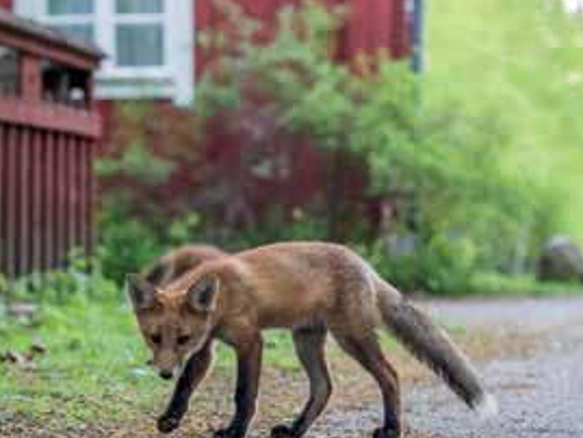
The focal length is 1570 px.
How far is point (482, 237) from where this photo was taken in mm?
22532

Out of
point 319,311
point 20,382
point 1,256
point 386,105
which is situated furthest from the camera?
point 386,105

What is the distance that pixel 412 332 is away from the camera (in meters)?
5.47

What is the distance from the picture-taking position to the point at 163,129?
15359mm

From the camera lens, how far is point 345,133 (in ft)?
49.9

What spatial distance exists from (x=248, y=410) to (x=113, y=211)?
10215 millimetres

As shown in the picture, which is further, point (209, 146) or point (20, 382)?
point (209, 146)

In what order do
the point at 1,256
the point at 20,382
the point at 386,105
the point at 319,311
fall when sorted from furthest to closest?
1. the point at 386,105
2. the point at 1,256
3. the point at 20,382
4. the point at 319,311

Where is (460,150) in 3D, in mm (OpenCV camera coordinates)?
(1627, -664, 15511)

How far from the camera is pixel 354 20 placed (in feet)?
52.7

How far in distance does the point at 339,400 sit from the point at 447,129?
917 centimetres

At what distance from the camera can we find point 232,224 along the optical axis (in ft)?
50.0

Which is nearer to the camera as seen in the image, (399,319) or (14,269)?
(399,319)

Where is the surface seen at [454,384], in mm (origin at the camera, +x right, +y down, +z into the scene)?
(547, 562, 5440)

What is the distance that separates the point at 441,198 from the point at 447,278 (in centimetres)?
79

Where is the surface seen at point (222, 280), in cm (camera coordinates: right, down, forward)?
(-23, 20, 513)

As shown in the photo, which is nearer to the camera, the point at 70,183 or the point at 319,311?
the point at 319,311

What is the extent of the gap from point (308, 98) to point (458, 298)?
8.38ft

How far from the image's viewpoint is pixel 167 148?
15305 millimetres

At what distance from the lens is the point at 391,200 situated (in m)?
15.8

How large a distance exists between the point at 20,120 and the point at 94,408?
14.8ft

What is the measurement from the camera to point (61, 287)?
10.4 m

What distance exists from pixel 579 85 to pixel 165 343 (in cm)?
2847
